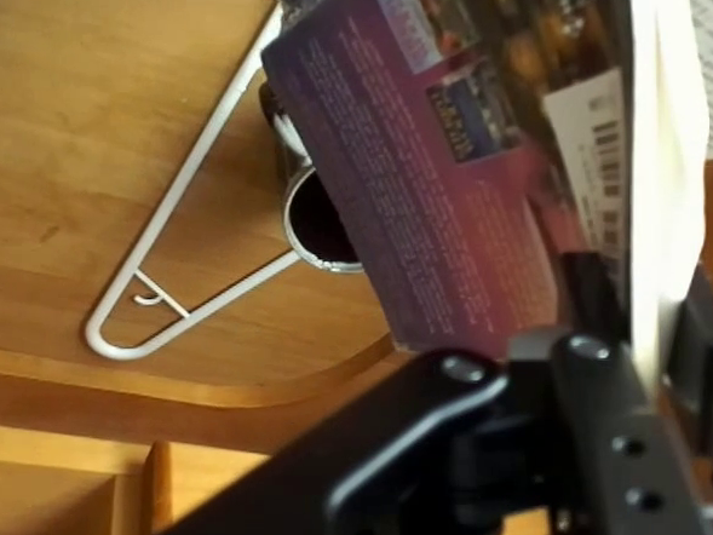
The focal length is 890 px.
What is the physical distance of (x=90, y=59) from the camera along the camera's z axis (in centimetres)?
45.0

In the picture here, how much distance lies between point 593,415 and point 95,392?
508mm

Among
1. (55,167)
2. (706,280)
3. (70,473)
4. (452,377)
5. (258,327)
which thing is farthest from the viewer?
(258,327)

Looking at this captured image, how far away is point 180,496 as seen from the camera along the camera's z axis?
383 mm

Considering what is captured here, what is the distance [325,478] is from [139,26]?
382 millimetres

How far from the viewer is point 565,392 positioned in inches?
4.46

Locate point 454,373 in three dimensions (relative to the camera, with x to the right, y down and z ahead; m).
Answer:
(0.013, 0.014, 0.118)

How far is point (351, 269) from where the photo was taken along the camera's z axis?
1.490 feet

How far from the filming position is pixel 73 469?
1.297ft

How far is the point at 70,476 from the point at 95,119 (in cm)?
18.0

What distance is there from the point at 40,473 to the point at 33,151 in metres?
0.172

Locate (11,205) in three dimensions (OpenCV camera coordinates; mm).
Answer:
(-181, -34, 498)

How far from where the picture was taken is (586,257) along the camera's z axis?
16.0 cm

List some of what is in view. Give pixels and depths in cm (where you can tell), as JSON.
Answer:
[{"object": "white hanger", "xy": [190, 167]}, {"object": "mug", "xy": [318, 225], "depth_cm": 44.3}]

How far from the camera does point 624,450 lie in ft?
0.313

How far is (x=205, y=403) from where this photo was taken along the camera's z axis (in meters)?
0.597

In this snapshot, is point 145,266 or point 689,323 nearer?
point 689,323

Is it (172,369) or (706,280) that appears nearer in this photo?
(706,280)
